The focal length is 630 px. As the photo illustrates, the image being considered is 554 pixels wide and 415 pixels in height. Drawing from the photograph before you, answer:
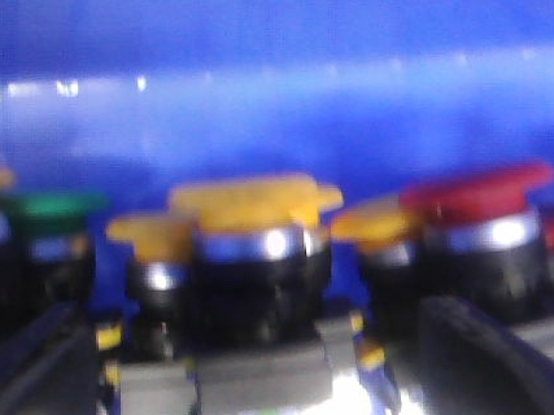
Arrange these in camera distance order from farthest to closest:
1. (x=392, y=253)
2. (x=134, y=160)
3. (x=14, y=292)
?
(x=134, y=160), (x=392, y=253), (x=14, y=292)

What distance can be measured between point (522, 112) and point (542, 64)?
18 millimetres

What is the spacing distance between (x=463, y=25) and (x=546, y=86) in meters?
0.035

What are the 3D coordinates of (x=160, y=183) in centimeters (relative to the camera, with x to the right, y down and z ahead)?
(-3.8, -0.8, 20.7)

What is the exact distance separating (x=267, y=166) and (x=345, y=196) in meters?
0.028

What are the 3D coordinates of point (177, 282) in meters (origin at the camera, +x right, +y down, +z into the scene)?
(-0.028, 0.021, 0.176)

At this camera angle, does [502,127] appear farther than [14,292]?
Yes

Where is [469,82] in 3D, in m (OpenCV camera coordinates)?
(0.065, -0.042, 0.218)

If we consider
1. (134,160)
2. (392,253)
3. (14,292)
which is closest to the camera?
(14,292)

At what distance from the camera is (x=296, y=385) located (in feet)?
0.508

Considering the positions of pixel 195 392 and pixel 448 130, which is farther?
pixel 448 130

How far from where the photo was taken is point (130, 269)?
182mm

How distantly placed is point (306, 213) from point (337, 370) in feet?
0.167

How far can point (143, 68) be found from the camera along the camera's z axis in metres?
0.207

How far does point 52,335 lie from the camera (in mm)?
98

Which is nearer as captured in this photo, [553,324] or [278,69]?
[553,324]

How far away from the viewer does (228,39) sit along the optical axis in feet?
0.689

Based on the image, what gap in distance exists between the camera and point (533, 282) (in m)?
0.162

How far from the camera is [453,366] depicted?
0.101 m

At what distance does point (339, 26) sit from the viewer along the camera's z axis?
213 mm

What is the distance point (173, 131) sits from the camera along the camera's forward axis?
0.682 ft

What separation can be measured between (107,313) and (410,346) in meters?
0.089

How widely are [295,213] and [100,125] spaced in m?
0.082
